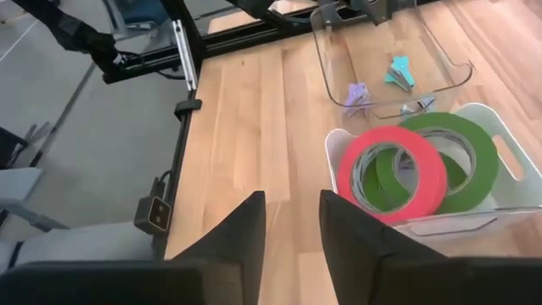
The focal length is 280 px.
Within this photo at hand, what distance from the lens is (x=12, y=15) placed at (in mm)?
4526

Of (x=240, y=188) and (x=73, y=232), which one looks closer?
(x=240, y=188)

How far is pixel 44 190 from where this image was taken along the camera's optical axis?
1.89 metres

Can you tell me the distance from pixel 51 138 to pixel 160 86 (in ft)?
3.29

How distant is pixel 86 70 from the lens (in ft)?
9.16

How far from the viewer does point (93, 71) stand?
274.0cm

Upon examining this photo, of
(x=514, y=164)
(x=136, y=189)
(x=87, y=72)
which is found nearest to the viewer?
(x=514, y=164)

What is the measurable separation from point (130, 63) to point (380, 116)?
0.64 metres

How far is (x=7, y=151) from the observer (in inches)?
85.64

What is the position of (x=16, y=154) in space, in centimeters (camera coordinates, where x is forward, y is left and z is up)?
(222.1, 206.3, -1.8)

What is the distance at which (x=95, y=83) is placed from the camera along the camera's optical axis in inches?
101.43

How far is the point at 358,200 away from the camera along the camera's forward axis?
33.9 centimetres

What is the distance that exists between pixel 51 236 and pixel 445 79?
1.00m

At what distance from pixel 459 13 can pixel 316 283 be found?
22.78 inches

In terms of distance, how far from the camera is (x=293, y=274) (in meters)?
0.35

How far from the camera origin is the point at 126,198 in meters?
1.64

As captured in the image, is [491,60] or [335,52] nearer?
[491,60]

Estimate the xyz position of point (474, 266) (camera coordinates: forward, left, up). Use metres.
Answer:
(0.037, -0.027, -0.015)

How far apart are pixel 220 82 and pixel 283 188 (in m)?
0.32

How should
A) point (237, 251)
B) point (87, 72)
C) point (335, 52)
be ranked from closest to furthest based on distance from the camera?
point (237, 251) → point (335, 52) → point (87, 72)

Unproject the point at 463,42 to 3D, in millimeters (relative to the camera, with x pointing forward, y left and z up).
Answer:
(507, -348, 199)

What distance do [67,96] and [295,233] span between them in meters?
2.98
